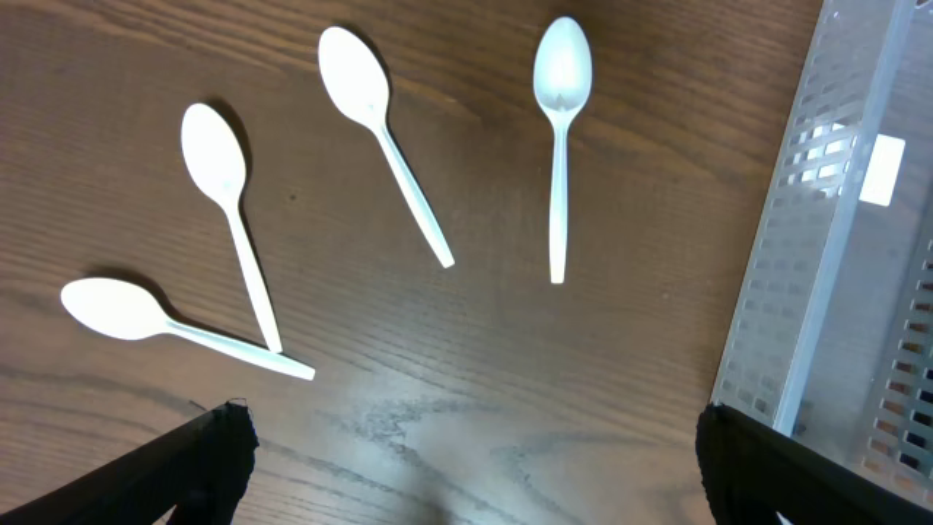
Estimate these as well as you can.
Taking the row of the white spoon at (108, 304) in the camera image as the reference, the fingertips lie below it.
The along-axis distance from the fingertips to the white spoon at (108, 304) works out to 0.195 m.
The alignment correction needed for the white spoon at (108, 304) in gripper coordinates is 0.240 m left and 0.089 m down.
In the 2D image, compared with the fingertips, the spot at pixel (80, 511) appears lower.
